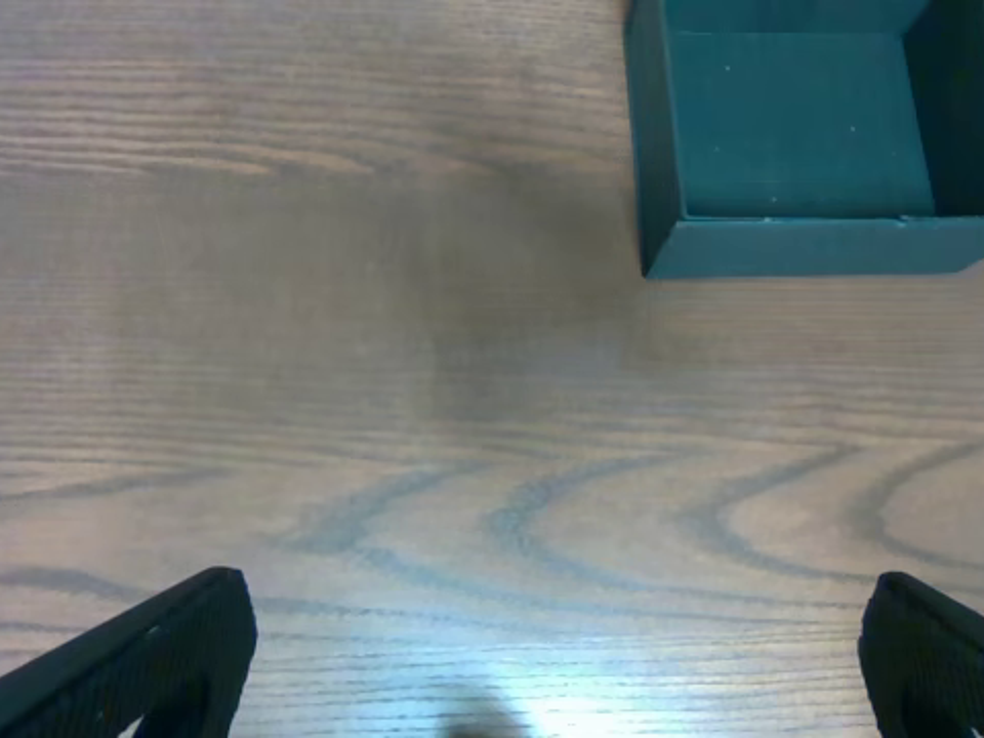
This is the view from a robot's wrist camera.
Operator: How far must the end effector travel sideways and vertically to aim directly at the container at (823, 101) (inches)? A rough figure will do. Use a full sentence.
Robot: Aligning the claw with the container at (823, 101) in the gripper's frame takes 7 inches right and 2 inches up.
Operator: how far in front of the tool tip is the container at (823, 101), along the approach
[inches] A rough figure will do. Use a full sentence.
Robot: Along the gripper's pointing direction, the container at (823, 101) lies ahead of the fingertips by 16 inches.
